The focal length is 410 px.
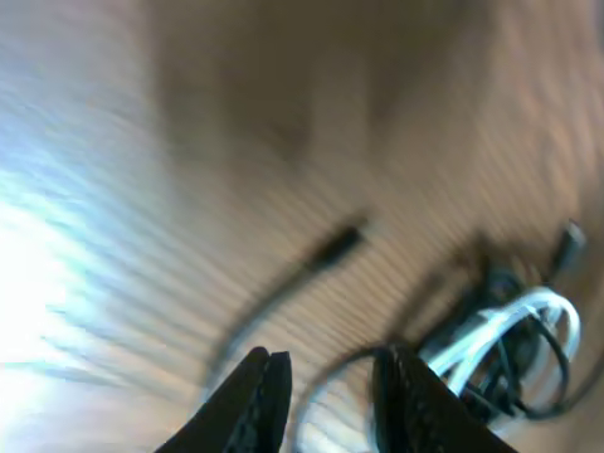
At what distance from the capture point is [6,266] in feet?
0.401

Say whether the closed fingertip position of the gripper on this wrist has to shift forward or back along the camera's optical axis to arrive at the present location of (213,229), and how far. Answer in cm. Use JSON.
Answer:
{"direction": "forward", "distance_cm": 4.5}

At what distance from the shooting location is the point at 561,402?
308 millimetres

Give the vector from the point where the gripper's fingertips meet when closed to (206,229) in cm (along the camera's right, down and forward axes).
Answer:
(-3.7, -3.3, 4.4)

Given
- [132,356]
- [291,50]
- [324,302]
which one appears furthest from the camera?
[324,302]

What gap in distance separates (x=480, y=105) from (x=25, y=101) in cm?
15.1

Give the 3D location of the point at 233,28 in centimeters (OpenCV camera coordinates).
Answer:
(-1.9, -5.6, 11.7)

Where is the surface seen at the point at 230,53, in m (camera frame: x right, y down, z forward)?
(-0.020, -0.050, 0.119)

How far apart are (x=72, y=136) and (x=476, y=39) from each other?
0.137 m

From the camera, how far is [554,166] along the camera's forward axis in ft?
0.625

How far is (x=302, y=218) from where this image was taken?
0.151m

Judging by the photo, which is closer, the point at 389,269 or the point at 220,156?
the point at 220,156

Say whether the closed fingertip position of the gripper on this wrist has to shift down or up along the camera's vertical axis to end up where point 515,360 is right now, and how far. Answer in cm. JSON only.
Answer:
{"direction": "down", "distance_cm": 5.0}

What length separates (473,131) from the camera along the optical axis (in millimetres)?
163

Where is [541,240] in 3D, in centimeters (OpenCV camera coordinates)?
(12.9, 0.8, 21.1)

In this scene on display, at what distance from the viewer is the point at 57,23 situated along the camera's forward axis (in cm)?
10.3

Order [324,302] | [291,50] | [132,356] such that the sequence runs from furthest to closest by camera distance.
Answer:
[324,302] > [132,356] > [291,50]

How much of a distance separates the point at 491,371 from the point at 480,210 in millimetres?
115

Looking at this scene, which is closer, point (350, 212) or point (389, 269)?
point (350, 212)

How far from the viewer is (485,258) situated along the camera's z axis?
0.199 meters

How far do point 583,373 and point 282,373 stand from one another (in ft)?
1.043

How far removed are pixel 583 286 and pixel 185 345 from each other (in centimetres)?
24.1

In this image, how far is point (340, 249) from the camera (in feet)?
0.536

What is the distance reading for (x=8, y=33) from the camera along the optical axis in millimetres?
101

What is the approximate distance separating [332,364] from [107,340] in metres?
0.096

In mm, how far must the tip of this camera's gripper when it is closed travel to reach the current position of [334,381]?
109
